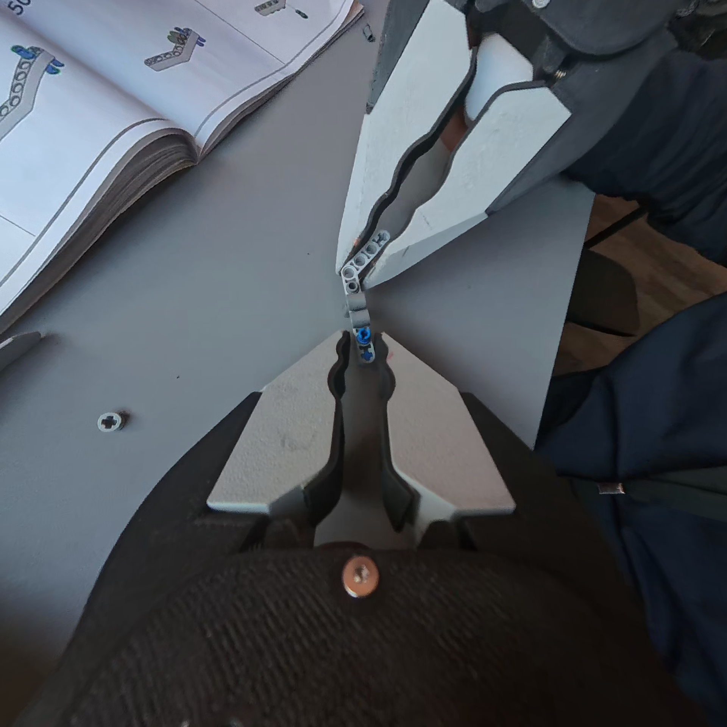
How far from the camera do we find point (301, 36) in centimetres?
20.3

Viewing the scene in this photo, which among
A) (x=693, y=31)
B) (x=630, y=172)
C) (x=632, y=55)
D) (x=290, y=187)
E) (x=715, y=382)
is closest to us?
(x=632, y=55)

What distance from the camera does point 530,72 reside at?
117 millimetres

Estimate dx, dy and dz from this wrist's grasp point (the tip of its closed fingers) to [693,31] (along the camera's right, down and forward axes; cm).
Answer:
(70.2, -69.1, 49.7)

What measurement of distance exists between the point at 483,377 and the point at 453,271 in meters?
0.069

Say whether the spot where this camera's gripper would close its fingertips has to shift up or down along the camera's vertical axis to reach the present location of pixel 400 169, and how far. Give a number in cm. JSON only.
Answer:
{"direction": "up", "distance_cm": 6.5}

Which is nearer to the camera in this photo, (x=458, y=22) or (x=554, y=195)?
(x=458, y=22)

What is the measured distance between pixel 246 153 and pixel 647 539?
13.64 inches

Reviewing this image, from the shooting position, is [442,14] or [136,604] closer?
[136,604]

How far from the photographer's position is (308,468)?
7.2 centimetres

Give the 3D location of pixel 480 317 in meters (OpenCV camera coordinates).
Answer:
(0.073, -0.028, 0.190)

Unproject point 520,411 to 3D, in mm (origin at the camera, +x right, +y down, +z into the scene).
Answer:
(93, 28, 181)

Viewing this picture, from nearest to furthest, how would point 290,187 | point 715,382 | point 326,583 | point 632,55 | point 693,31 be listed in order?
point 326,583 → point 632,55 → point 290,187 → point 715,382 → point 693,31

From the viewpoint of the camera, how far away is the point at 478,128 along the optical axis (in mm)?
115

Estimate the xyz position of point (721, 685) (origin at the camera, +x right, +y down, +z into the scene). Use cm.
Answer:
(19.2, 17.2, 16.3)

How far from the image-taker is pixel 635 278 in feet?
4.904

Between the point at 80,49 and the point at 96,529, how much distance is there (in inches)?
8.56

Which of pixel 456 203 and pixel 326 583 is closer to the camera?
pixel 326 583

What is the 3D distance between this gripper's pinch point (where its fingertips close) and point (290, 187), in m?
0.095

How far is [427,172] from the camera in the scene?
208mm

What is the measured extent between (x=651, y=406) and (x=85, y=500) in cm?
34.5

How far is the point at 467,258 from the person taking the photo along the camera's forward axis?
0.199 metres

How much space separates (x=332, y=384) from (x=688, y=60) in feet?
1.064

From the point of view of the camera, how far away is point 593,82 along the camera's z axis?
10.5 centimetres

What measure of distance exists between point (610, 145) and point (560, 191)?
0.123 feet

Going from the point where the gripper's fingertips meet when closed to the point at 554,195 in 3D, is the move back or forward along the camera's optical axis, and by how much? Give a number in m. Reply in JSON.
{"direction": "forward", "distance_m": 0.093}

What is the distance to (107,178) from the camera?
11.9cm
